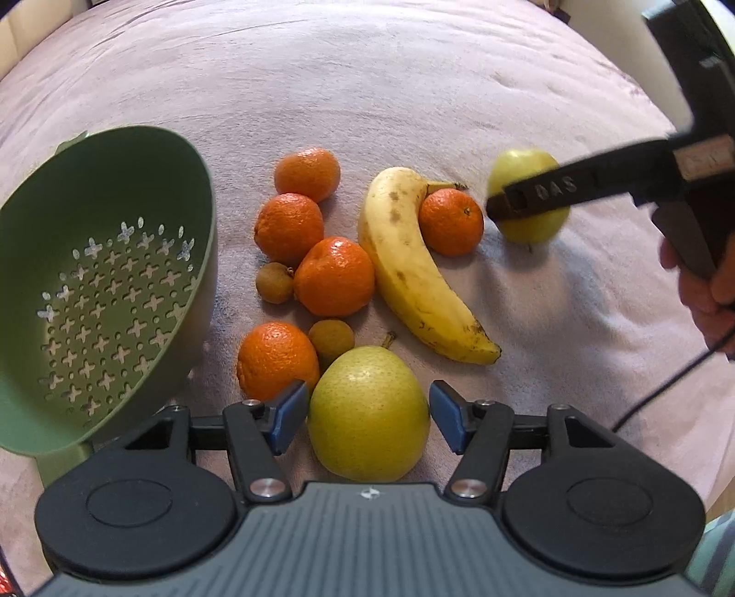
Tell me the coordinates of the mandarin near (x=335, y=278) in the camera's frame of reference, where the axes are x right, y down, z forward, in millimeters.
-18, -14, 179
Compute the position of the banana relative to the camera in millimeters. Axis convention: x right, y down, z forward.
23, -12, 185
